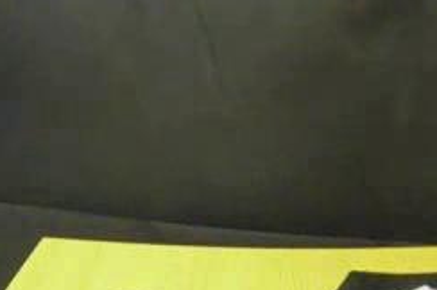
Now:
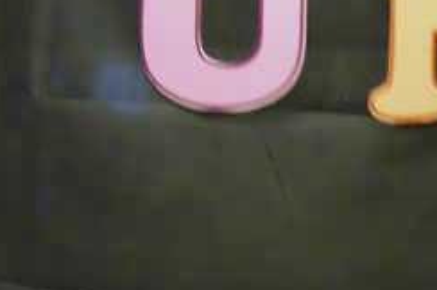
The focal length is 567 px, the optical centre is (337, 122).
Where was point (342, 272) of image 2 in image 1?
[287, 166]
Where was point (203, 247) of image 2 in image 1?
[121, 138]
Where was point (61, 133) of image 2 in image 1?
out of view
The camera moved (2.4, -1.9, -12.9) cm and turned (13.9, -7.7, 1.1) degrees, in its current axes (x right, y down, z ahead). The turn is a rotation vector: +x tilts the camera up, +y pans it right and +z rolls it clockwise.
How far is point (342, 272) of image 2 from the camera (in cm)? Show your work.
Same point in image 1: (287, 166)
Lens distortion: too large to triangulate
Estimated depth ≈ 74.9 cm
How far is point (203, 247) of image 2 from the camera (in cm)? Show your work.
Same point in image 1: (121, 138)
Lens distortion: too large to triangulate
Estimated depth ≈ 76.8 cm
